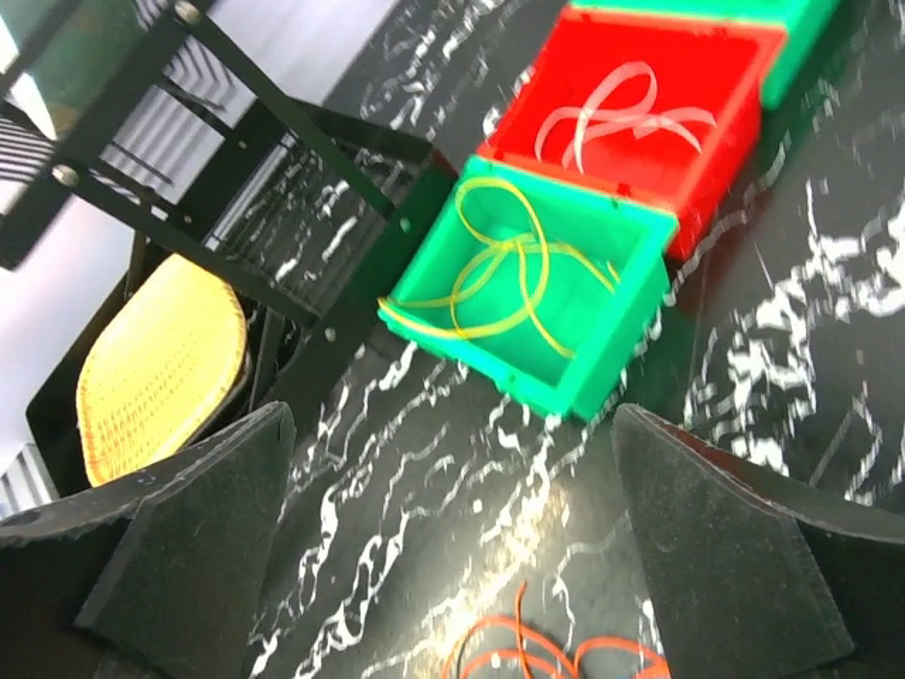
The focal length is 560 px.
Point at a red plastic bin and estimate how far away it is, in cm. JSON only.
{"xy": [709, 64], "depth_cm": 33.4}
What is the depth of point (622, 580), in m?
0.31
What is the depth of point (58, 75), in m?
0.31
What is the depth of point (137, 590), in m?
0.08
